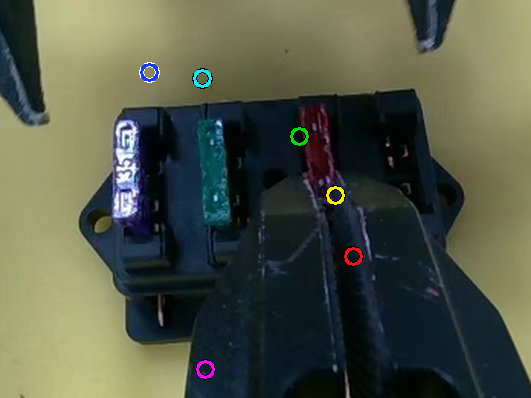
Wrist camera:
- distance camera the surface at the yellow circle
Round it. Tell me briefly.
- Somewhere near 9 cm.
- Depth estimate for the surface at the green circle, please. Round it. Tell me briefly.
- Somewhere near 12 cm.
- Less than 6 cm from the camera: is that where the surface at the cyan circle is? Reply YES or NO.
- NO
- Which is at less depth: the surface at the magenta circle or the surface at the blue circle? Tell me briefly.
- It's the surface at the magenta circle.
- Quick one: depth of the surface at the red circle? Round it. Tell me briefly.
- Roughly 7 cm from the viewpoint.
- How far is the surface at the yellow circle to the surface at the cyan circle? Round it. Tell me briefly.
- Best guess: 6 cm.
